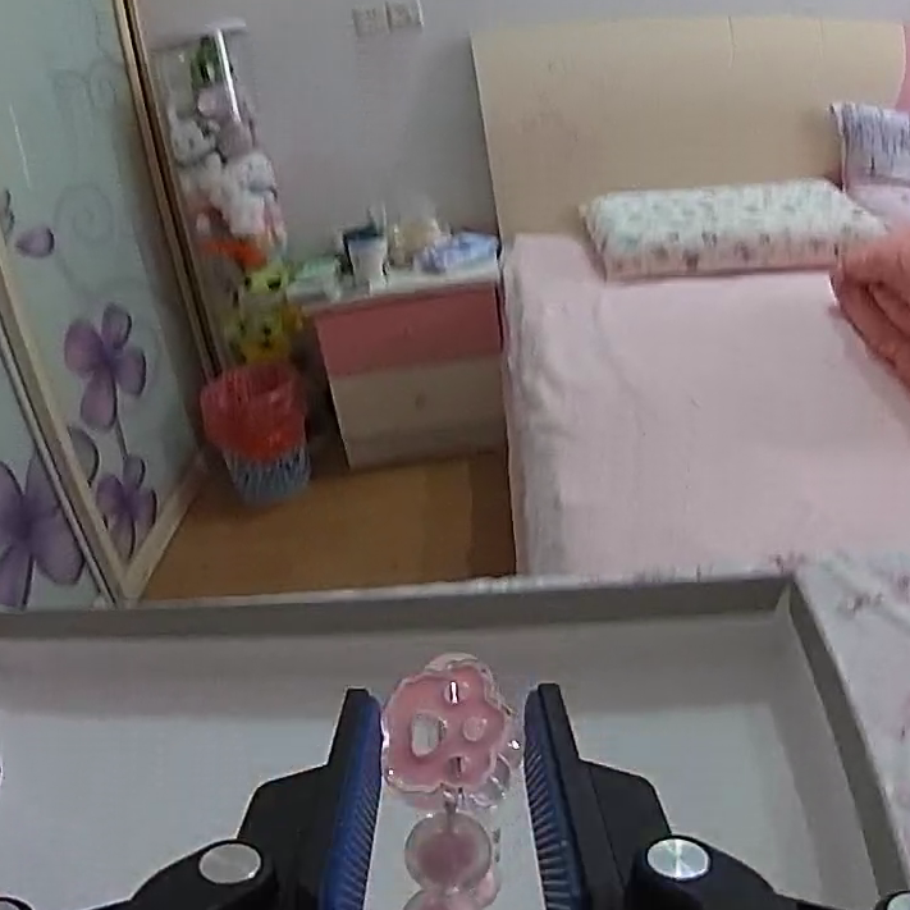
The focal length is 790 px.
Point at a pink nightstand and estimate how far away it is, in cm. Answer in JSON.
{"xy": [408, 353], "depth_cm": 184.5}
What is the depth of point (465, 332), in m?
1.810
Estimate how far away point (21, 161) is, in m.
1.310
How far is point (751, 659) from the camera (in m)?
0.242
